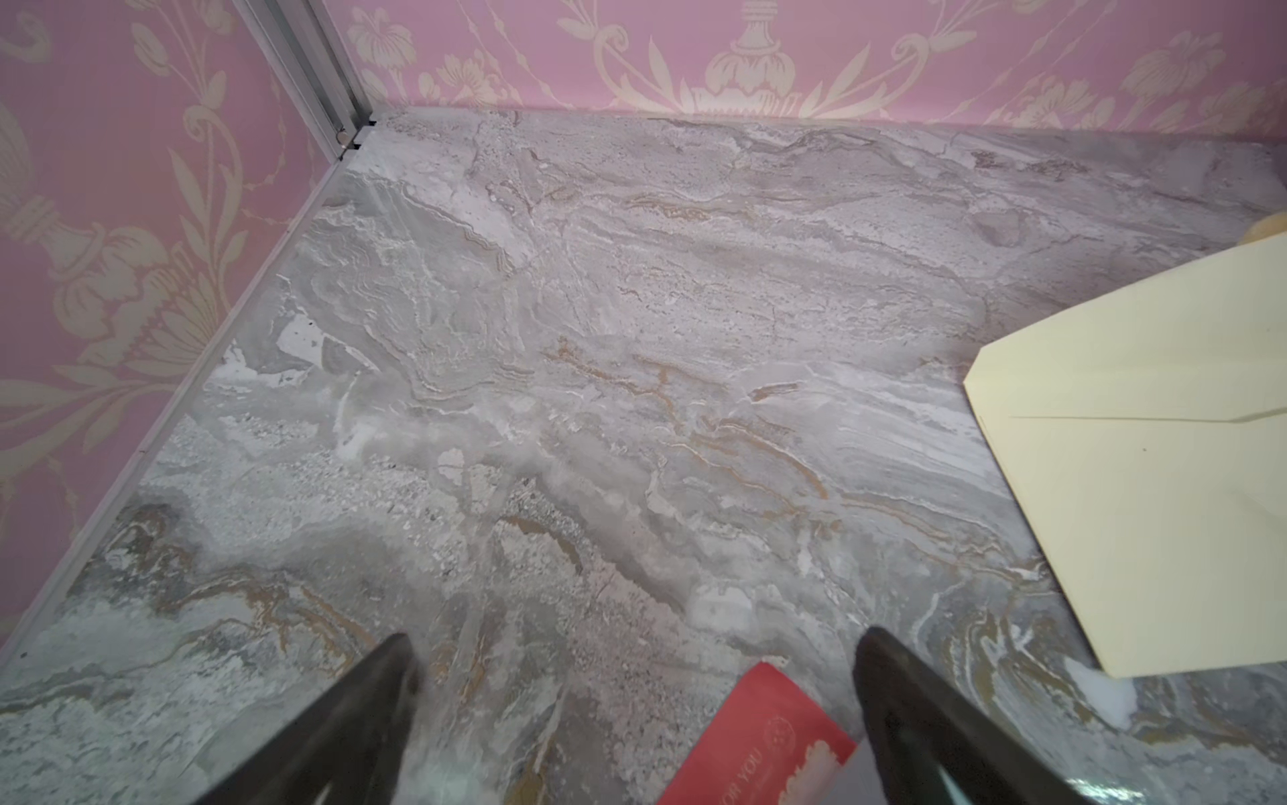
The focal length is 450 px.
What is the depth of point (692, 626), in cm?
16.4
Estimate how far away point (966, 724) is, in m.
0.068
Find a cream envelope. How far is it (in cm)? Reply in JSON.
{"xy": [1128, 400], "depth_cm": 20.6}
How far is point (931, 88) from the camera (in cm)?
32.6
